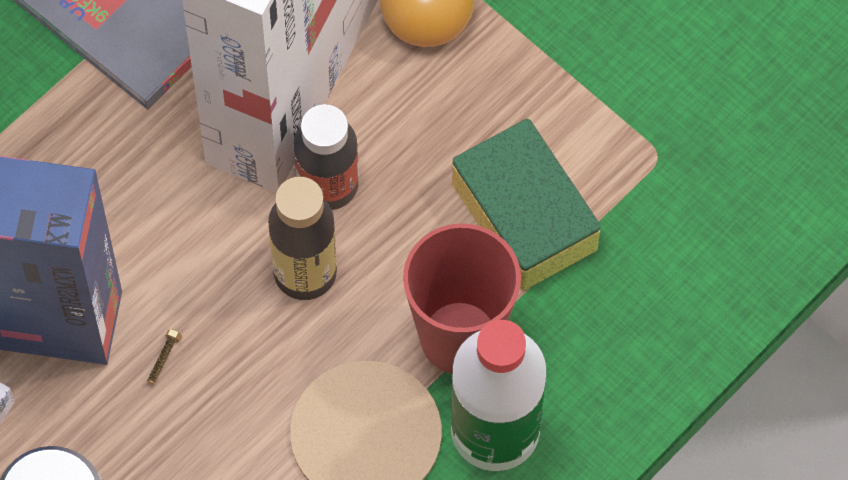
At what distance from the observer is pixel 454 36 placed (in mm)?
2169

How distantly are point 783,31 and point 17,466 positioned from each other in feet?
2.06

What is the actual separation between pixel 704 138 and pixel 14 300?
488 millimetres

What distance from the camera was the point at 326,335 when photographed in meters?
2.11

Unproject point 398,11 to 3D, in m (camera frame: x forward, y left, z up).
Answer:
(2.151, 0.017, 0.155)

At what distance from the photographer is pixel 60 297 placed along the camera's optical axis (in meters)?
2.00

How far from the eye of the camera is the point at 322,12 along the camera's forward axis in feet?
6.75

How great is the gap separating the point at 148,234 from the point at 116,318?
6.5 cm

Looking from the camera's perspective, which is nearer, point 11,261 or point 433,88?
point 11,261

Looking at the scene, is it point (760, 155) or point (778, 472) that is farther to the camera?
point (778, 472)

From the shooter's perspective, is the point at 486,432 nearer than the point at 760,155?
Yes

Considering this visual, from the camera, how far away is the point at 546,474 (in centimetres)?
207.1

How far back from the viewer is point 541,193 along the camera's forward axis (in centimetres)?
210.6

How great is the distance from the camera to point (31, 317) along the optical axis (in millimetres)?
2039

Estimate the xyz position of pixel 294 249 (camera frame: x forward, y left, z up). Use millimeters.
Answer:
(2042, 83, -6)

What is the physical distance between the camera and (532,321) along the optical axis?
2.11m

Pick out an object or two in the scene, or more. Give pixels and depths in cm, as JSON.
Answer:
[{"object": "coaster", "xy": [365, 425], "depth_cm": 207.9}]

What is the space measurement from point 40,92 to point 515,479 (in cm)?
42.7
